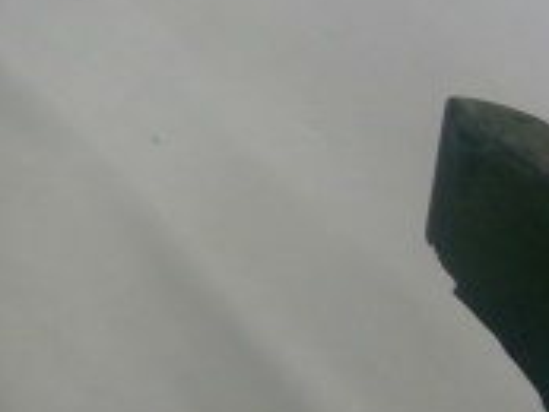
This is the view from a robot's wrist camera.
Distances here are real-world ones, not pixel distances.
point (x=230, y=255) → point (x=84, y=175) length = 49mm
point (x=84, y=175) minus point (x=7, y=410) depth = 28mm
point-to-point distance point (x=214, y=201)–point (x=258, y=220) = 14mm
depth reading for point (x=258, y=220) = 194mm
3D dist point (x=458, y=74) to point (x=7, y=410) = 160mm
